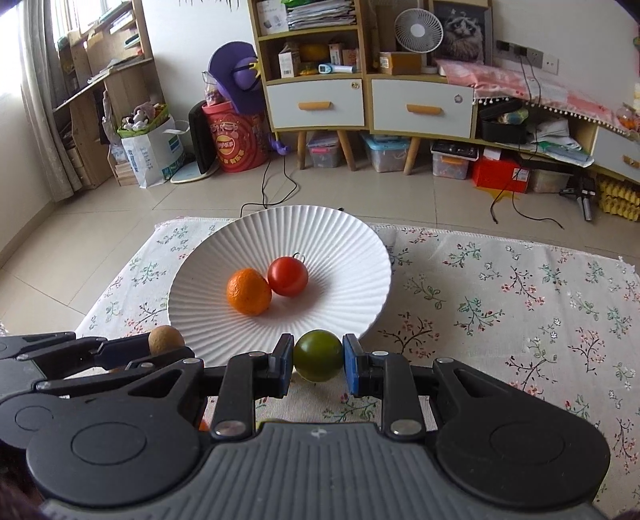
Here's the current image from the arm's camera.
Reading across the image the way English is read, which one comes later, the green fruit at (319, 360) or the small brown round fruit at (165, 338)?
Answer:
the green fruit
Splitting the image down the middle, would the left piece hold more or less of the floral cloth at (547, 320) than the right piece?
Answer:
less
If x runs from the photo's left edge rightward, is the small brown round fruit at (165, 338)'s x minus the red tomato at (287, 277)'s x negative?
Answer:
yes
